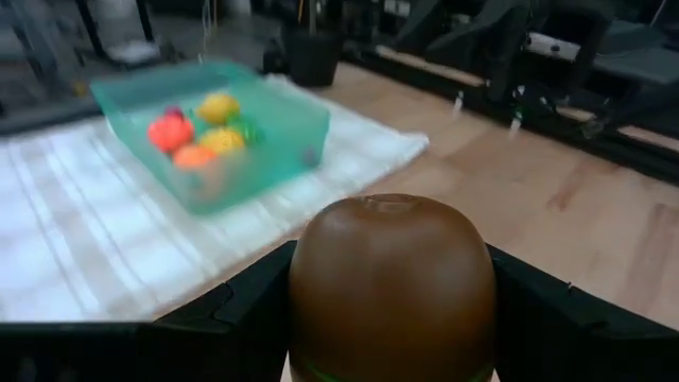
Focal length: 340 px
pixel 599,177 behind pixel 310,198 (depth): 0.086 m
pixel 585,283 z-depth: 0.305 m
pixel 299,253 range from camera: 0.081 m
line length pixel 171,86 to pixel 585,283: 0.551 m
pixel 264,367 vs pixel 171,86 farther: pixel 171,86
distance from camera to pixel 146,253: 0.289 m
